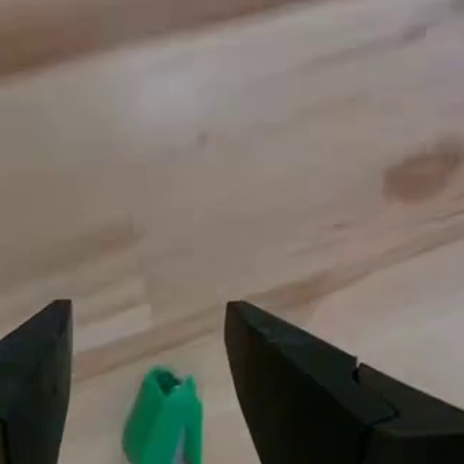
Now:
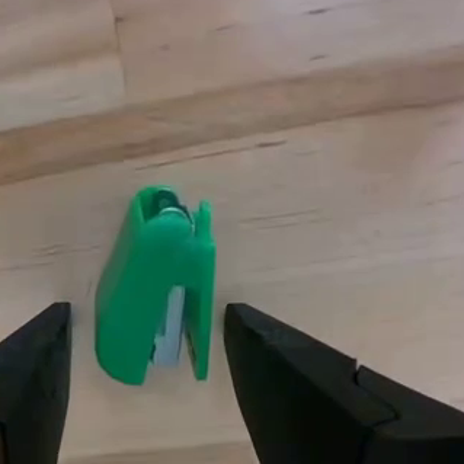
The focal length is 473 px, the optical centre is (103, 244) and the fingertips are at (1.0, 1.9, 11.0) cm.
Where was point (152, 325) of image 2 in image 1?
[170, 451]
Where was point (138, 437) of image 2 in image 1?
out of view
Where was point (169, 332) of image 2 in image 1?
[178, 455]
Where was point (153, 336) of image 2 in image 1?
[170, 459]
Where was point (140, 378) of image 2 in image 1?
out of view
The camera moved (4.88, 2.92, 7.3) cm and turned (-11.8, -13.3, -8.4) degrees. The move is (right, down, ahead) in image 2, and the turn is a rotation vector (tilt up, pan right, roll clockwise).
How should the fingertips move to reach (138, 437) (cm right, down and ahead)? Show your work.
Match in image 1: out of view, so can't triangulate
Estimated depth ≈ 13.1 cm
Right of the camera = (x − centre x) × depth ÷ focal length = (138 − 103) × 13.1 ÷ 473 = 1.0 cm
Down from the camera = (y − centre y) × depth ÷ focal length = (437 − 244) × 13.1 ÷ 473 = 5.3 cm
Offset = (right, down, depth) − fingertips = (1.0, 5.3, 13.1) − (1.0, 1.9, 11.0) = (0.0, 3.4, 2.1) cm
If I closed now, would that point be between the fingertips? no
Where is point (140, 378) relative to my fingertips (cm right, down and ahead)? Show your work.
Match in image 1: out of view, so can't triangulate
Estimated depth ≈ 9.9 cm
Right of the camera = (x − centre x) × depth ÷ focal length = (140 − 103) × 9.9 ÷ 473 = 0.8 cm
Down from the camera = (y − centre y) × depth ÷ focal length = (378 − 244) × 9.9 ÷ 473 = 2.8 cm
Offset = (right, down, depth) − fingertips = (0.8, 2.8, 9.9) − (1.0, 1.9, 11.0) = (-0.2, 0.9, -1.1) cm
If I closed now, would that point be between the fingertips? yes
